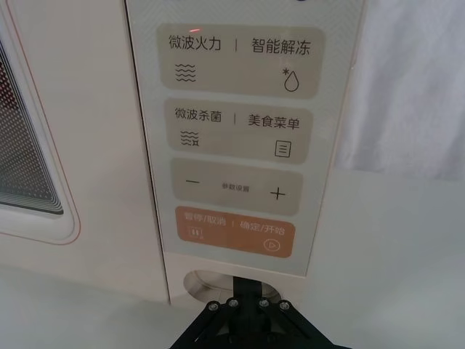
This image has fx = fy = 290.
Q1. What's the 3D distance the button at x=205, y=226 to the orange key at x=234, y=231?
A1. About 1.5 cm.

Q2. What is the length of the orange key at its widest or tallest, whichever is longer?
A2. About 5.9 cm.

